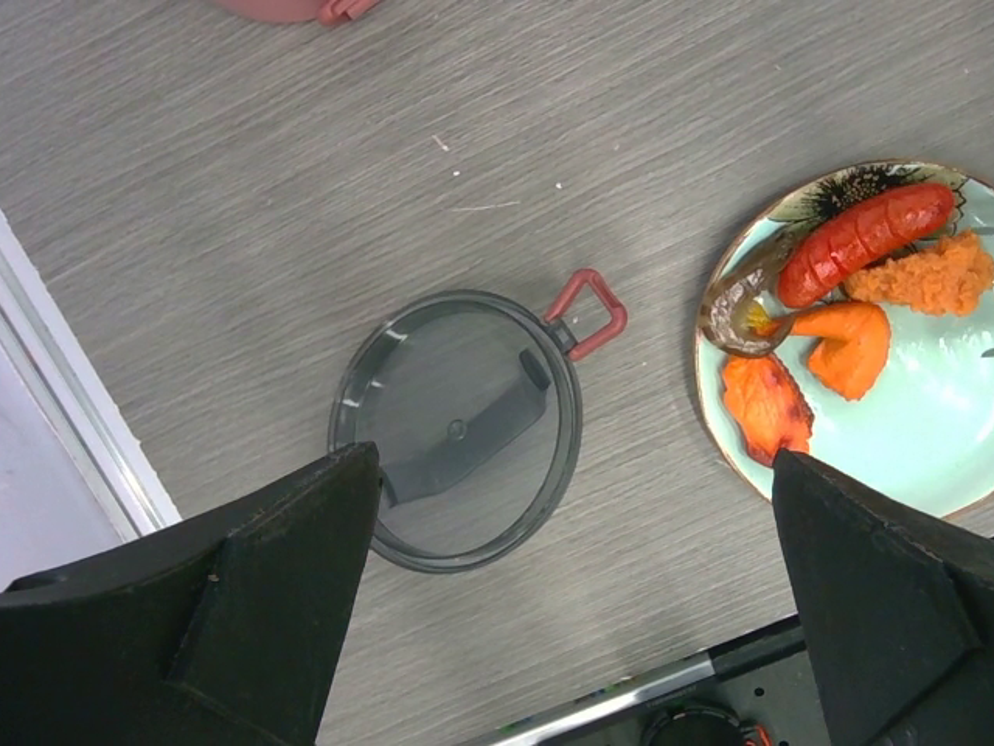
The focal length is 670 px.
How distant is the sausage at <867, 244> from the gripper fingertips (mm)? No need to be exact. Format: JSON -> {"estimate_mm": 240}
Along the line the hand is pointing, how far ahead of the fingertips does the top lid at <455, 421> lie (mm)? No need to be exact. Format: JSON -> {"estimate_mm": 146}
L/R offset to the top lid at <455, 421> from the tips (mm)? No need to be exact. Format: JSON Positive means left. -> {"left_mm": 72}
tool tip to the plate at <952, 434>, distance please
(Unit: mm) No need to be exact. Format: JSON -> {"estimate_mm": 305}
